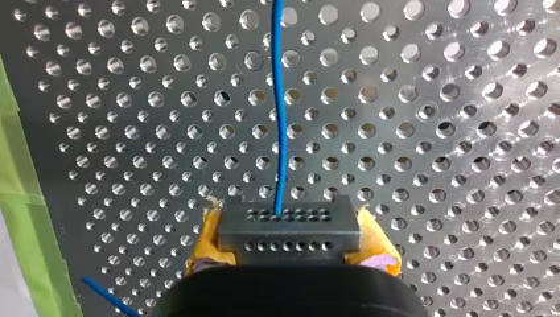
Can you tell me whether point 361,177 or point 24,178 is closer to the camera?
[1] point 24,178 [2] point 361,177
2
Estimate depth: point 342,160.
[1] 229mm [2] 117mm
1
What's the depth of point 437,194 in this frame?
[1] 232mm [2] 352mm
1
How far does point 321,91 lie from the point of view of this shot?
[1] 213mm [2] 345mm
1
How far from the camera would you say point 69,64 is?
[1] 494mm [2] 229mm
2
How far does point 171,155 lie from the point of view of this shot?
[1] 1179mm [2] 415mm [3] 699mm [4] 246mm
4
Let me check the distance from point 69,64 to point 171,155.
[1] 76mm [2] 129mm [3] 218mm [4] 369mm
1
